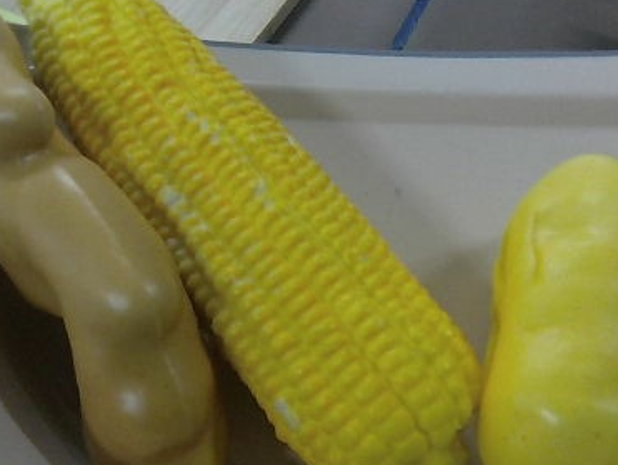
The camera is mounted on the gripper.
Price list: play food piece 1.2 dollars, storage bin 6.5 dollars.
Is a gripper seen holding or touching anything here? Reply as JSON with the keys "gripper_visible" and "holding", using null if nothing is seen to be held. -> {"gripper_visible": false, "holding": null}
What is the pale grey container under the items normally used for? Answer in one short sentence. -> It is normally used for holding or carrying things.
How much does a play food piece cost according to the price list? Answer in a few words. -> 1.2 dollars
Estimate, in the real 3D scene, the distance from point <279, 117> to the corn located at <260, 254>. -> 77 mm
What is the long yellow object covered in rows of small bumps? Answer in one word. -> Corn
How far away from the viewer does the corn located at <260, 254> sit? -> 178 mm
